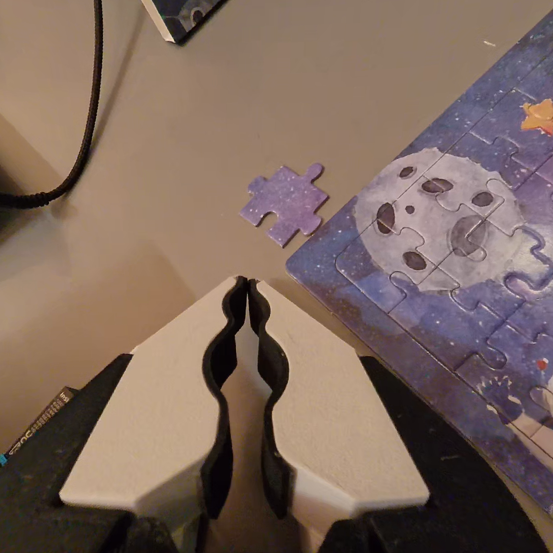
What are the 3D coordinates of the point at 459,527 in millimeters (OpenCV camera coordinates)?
(29, 40, 58)

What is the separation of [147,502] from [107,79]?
226mm

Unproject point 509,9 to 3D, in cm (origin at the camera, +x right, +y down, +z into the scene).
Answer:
(10.3, -11.7, 19.6)

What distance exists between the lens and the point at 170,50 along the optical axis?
8.66 inches

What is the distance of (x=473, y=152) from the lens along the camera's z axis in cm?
17.3

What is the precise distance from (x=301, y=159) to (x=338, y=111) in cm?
2.9

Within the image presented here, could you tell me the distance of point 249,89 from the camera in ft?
0.664

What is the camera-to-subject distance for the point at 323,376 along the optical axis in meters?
0.089

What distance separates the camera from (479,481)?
6.6 cm

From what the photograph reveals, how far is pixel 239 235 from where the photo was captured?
17.4 centimetres

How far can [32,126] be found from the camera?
0.706 ft

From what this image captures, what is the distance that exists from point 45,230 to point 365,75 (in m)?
0.170

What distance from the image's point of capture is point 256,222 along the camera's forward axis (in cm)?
17.4

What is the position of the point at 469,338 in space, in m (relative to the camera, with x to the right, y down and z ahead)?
(0.070, 0.024, 0.145)

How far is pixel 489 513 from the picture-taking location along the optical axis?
0.198 feet
